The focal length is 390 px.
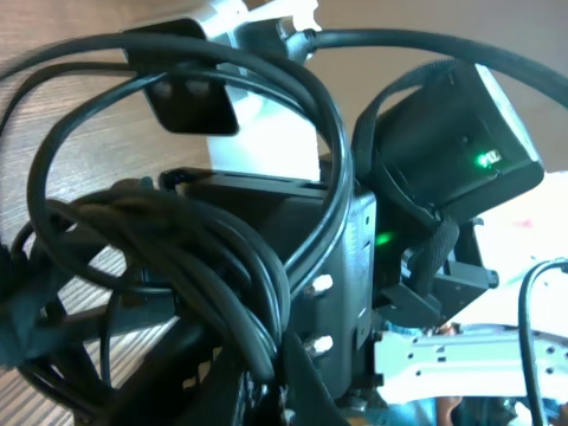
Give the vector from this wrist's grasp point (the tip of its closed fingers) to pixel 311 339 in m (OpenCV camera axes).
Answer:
(0.014, 0.007, 0.031)

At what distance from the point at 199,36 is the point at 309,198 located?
62 mm

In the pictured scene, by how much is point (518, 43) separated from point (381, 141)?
726 millimetres

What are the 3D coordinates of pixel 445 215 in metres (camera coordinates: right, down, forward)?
(0.077, 0.001, 0.187)

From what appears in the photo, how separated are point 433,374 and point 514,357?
72 millimetres

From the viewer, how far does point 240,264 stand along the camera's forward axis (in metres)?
0.094

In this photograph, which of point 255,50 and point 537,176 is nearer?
point 255,50

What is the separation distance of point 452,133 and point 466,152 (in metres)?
0.010

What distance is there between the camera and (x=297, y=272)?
0.103m

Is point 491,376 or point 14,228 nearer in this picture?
point 14,228

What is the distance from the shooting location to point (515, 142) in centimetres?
16.0

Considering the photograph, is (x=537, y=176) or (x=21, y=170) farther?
(x=21, y=170)

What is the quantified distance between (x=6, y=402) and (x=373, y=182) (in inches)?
10.40

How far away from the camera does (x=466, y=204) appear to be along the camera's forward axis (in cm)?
18.2

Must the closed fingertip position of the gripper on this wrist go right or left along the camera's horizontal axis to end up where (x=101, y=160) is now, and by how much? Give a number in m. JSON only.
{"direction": "left", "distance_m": 0.162}

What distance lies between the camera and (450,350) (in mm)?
376

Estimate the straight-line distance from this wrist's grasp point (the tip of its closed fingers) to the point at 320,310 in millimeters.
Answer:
34

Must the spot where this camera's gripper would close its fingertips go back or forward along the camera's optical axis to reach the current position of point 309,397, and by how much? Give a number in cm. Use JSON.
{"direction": "back", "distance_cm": 3.3}

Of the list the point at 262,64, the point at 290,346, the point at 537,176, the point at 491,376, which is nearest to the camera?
the point at 290,346

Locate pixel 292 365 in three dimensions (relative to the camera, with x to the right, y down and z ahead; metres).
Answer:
(0.002, 0.029, 0.073)

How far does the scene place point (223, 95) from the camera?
130 millimetres

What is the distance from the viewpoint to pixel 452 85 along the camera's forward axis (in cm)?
16.4

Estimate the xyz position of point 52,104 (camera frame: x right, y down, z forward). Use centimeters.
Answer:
(-19.3, -9.0, 30.9)

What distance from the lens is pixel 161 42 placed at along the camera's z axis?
0.117 metres

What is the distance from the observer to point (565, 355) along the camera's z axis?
0.343 m

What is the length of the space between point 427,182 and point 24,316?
0.166 meters

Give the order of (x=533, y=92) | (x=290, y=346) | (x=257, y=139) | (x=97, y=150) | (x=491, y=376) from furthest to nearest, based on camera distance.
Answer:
(x=533, y=92), (x=491, y=376), (x=97, y=150), (x=257, y=139), (x=290, y=346)
